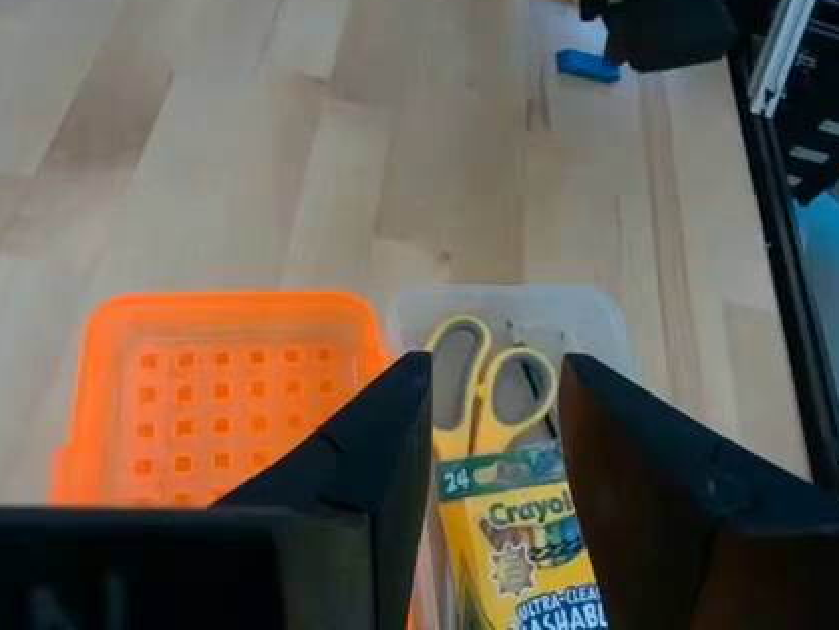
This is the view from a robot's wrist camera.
Fingertips: closer than 500mm to the crayon box at (524, 550)?
A: No
B: Yes
B

